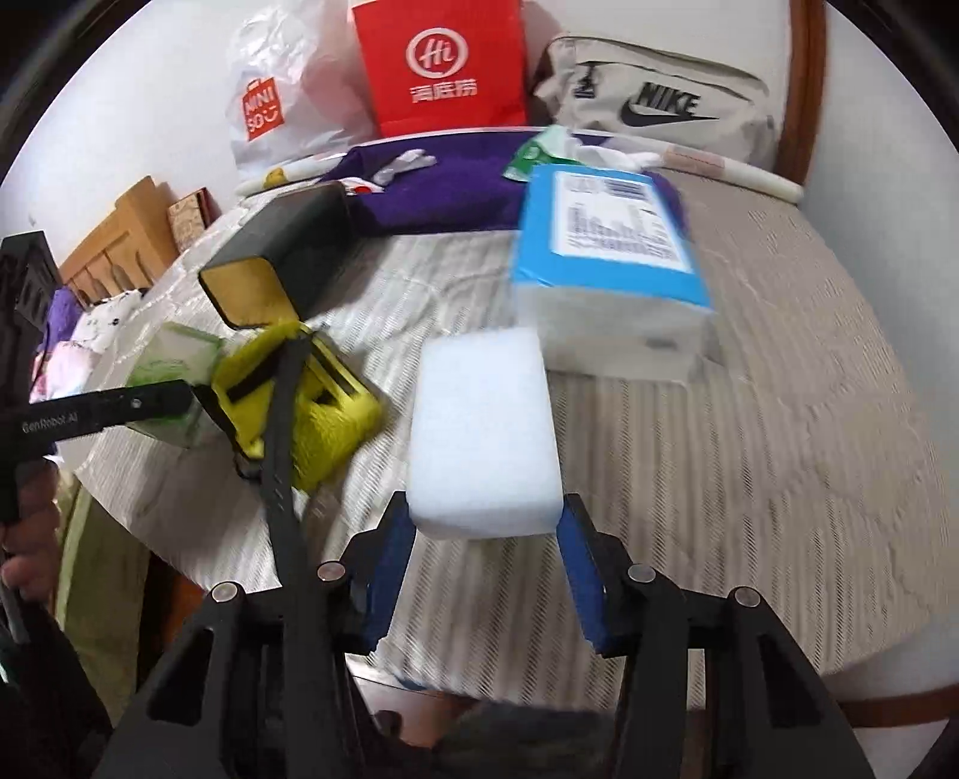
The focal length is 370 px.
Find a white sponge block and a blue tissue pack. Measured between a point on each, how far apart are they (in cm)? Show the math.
White sponge block: pixel (485, 432), depth ≈ 11.9 cm
Blue tissue pack: pixel (606, 257), depth ≈ 14.8 cm
Gap in the image plane ≈ 9.2 cm
Depth gap = 14.8 − 11.9 = 2.9 cm
Straight-line distance = √(gap in the image plane² + depth gap²) = √(9.2² + 2.9²) = 9.6 cm
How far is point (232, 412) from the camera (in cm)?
17.2
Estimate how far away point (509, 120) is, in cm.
41.9
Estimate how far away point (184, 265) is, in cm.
36.1
